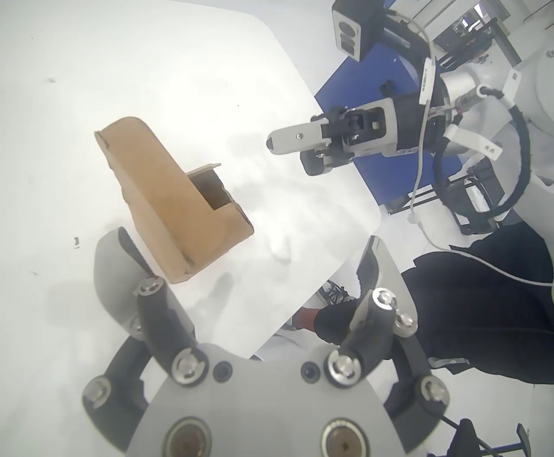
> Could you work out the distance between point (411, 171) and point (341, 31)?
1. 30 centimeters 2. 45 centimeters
2. 45 centimeters
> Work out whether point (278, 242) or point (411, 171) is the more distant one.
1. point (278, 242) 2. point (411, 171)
2. point (411, 171)
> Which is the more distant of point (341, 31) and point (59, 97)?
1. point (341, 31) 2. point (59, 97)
2. point (59, 97)
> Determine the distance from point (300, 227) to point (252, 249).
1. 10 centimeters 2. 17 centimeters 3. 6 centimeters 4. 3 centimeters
1. 10 centimeters
